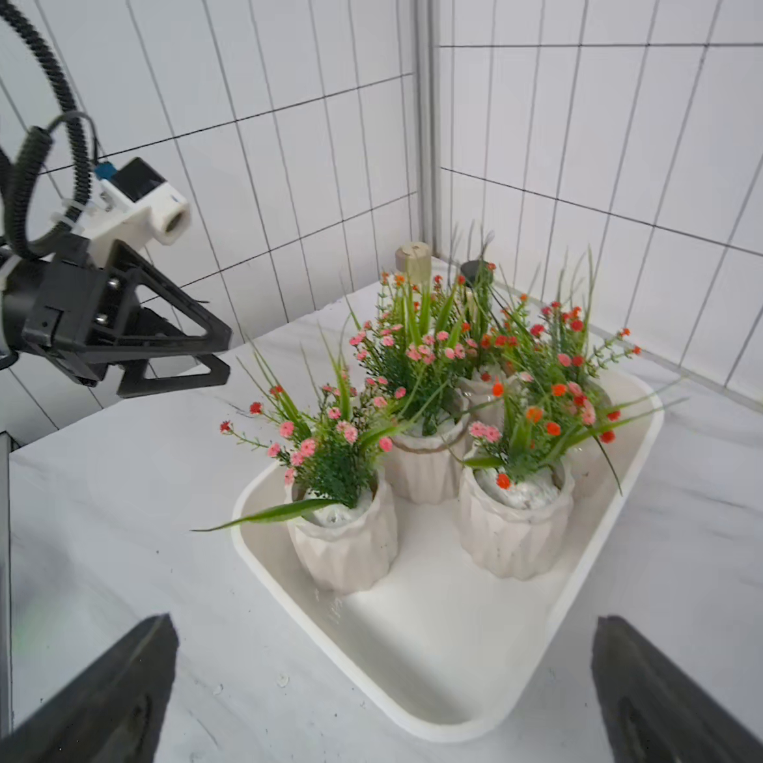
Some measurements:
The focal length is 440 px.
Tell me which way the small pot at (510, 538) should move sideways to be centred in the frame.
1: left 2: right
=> 1
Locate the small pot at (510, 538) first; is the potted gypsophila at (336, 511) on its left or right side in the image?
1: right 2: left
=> 2
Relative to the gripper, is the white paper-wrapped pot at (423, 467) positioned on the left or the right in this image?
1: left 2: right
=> 2
